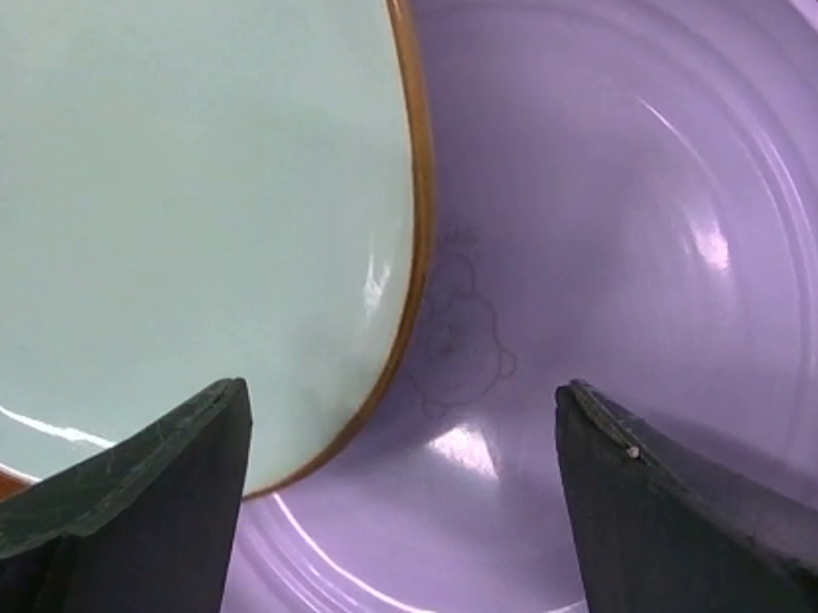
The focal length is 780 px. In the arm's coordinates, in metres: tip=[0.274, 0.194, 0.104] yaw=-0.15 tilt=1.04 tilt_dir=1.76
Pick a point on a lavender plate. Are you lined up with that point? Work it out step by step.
Lavender plate: at (686, 219)
Going straight down, the gripper lands at: (483, 388)
Error right in the picture ≈ 0.047 m
Error up in the picture ≈ 0.036 m
Picture right, in the arm's axes = (cos(yaw), sin(yaw)) = (cos(-0.15), sin(-0.15)) = (0.989, -0.149)
Picture up, in the arm's axes = (-sin(yaw), cos(yaw)) = (0.149, 0.989)
Move = error right × picture right + error up × picture up = 0.047 × (0.989, -0.149) + 0.036 × (0.149, 0.989) = (0.052, 0.029) m
Target = tip + move = (0.274, 0.194) + (0.052, 0.029) = (0.326, 0.223) m
Distance to move = √(0.052² + 0.029²) = 0.060 m
Lined up (within 0.02 m)? 0.060 ≥ 0.02, so no
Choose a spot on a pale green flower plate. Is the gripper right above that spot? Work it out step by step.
Pale green flower plate: at (95, 140)
Going straight down, the gripper lands at: (483, 388)
Error right in the picture ≈ -0.063 m
Error up in the picture ≈ 0.053 m
Picture right, in the arm's axes = (cos(yaw), sin(yaw)) = (cos(-0.15), sin(-0.15)) = (0.989, -0.149)
Picture up, in the arm's axes = (-sin(yaw), cos(yaw)) = (0.149, 0.989)
Move = error right × picture right + error up × picture up = -0.063 × (0.989, -0.149) + 0.053 × (0.149, 0.989) = (-0.054, 0.062) m
Target = tip + move = (0.274, 0.194) + (-0.054, 0.062) = (0.220, 0.256) m
Distance to move = √((-0.054)² + 0.062²) = 0.082 m
Lined up (within 0.02 m)? 0.082 ≥ 0.02, so no
